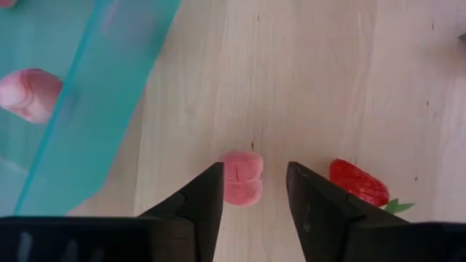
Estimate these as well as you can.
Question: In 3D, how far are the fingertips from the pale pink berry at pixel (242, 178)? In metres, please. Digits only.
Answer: 0.021

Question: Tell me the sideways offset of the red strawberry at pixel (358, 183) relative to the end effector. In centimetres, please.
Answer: 5.6 to the right

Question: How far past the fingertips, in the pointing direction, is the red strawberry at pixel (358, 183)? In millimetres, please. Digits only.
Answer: 13

